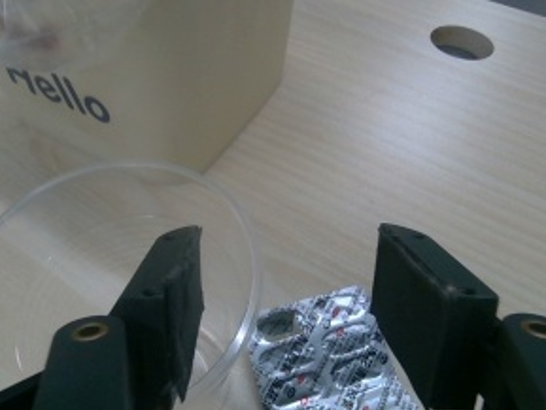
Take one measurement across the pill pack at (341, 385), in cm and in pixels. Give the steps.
Real span ≈ 5.4 cm
Edges: (264, 408), (394, 370)
Span in pixels = sqrt((394 - 264)^2 + (408 - 370)^2) = 135 px
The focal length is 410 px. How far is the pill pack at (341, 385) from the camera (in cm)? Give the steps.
Distance = focal length * real span / span in pixels = 410 * 5.4 / 135 = 16.4 cm
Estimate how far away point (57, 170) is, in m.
0.24
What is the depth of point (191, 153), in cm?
21.9
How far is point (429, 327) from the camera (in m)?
0.08
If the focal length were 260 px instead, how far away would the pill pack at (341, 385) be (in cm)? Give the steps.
Distance = focal length * real span / span in pixels = 260 * 5.4 / 135 = 10.4 cm
